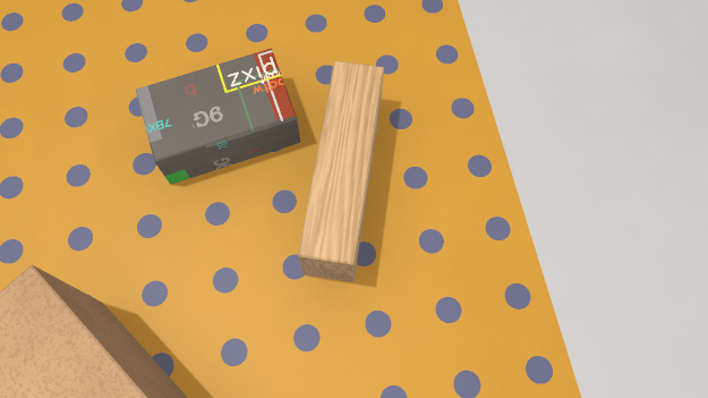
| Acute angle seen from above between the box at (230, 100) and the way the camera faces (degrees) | 69 |
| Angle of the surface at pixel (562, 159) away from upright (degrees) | 90 |
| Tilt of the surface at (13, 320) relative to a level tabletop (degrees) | 0 |
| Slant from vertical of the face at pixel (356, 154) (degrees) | 90 |
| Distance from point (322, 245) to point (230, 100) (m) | 0.094 |
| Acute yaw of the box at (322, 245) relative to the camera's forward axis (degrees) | 7 |
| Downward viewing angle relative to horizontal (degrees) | 71 |
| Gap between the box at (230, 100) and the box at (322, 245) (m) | 0.015 |
